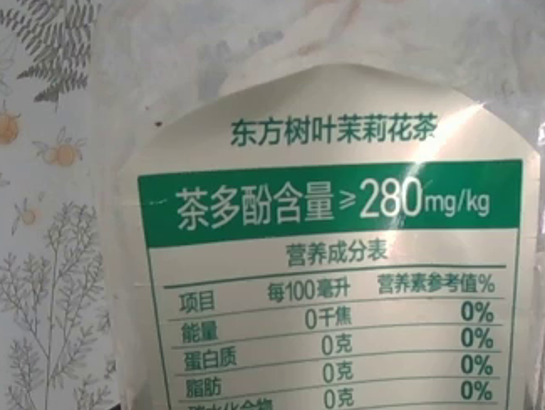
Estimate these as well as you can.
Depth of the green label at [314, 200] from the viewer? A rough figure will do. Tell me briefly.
About 7 cm from the camera.
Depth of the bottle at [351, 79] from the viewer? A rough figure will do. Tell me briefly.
About 7 cm from the camera.
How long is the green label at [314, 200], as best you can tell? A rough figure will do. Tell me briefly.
Approximately 4 cm.
